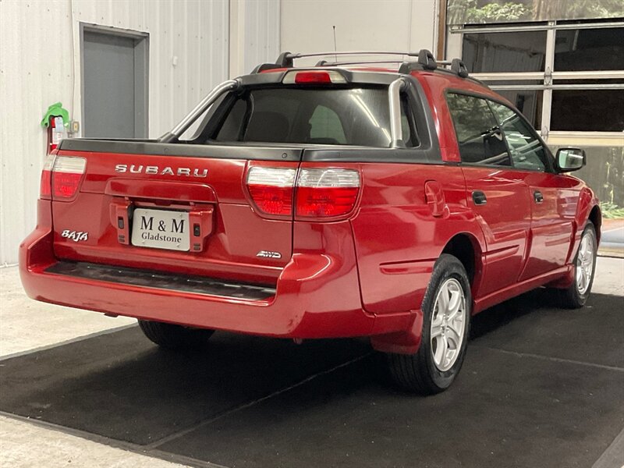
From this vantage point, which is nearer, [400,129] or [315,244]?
[315,244]

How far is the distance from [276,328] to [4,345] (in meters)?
2.39

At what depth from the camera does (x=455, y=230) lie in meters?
3.79

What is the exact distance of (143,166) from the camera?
3.44 metres

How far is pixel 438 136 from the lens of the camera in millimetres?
3887

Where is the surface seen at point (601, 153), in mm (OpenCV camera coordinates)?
(3640, -1014, 9734)

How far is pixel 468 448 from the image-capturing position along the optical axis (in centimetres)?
315

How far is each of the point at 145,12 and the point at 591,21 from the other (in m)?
5.46

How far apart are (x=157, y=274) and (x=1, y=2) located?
16.3 ft

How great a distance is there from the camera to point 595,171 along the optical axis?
9812 mm

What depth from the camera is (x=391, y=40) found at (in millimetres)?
10859

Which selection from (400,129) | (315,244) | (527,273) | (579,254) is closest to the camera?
(315,244)

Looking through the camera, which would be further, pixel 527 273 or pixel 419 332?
pixel 527 273

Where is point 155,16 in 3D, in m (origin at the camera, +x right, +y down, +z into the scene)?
(-1.83, -2.54, 9.08)

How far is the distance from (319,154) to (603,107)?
7586 mm

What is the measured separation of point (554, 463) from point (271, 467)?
3.65 ft

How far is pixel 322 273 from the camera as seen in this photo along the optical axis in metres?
3.06

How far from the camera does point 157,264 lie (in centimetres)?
343

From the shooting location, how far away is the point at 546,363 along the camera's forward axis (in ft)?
14.8

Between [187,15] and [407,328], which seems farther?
[187,15]

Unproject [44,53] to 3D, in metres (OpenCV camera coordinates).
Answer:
(-2.68, -1.81, 7.78)

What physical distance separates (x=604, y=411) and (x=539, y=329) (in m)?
1.71

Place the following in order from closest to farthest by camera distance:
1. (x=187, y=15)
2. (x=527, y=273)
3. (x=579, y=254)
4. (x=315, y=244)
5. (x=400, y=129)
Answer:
(x=315, y=244) → (x=400, y=129) → (x=527, y=273) → (x=579, y=254) → (x=187, y=15)
